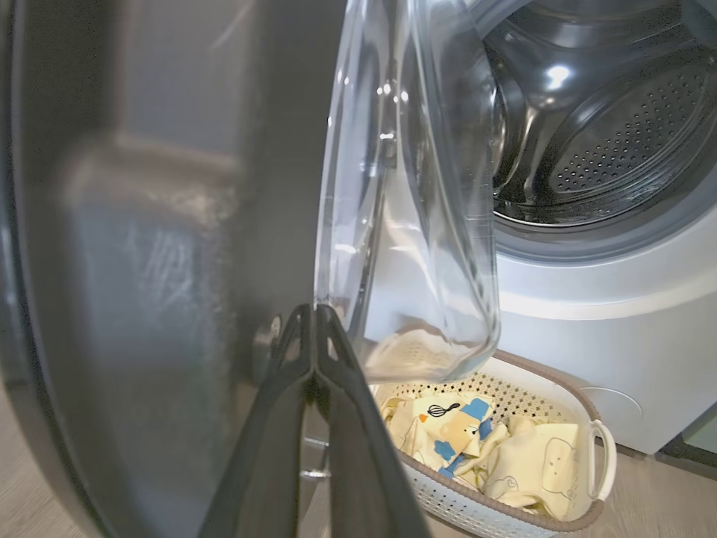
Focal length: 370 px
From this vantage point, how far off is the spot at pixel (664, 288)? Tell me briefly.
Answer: Somewhere near 46.8 cm.
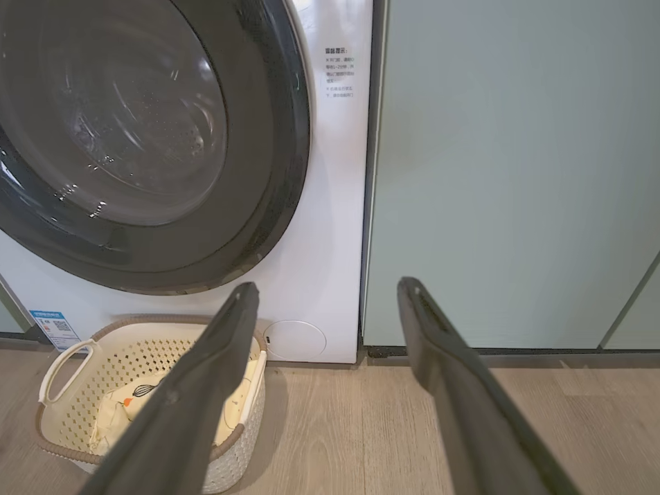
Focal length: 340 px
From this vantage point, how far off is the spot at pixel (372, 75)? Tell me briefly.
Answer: Somewhere near 34.9 cm.
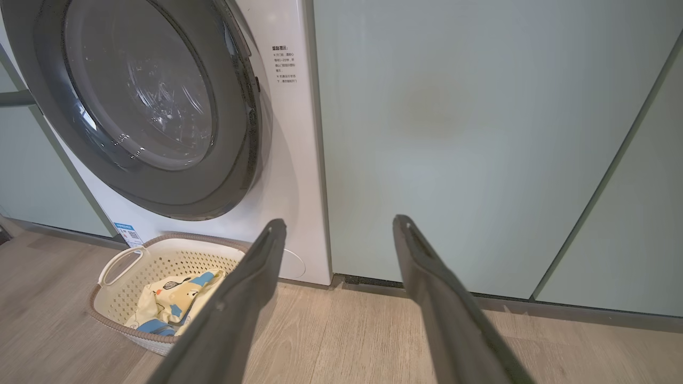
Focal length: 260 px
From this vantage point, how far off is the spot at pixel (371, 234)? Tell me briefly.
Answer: Somewhere near 50.6 cm.
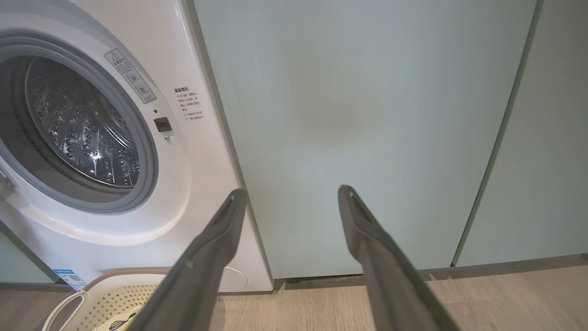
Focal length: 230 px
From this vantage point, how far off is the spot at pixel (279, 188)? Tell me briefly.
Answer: Somewhere near 40.0 cm.
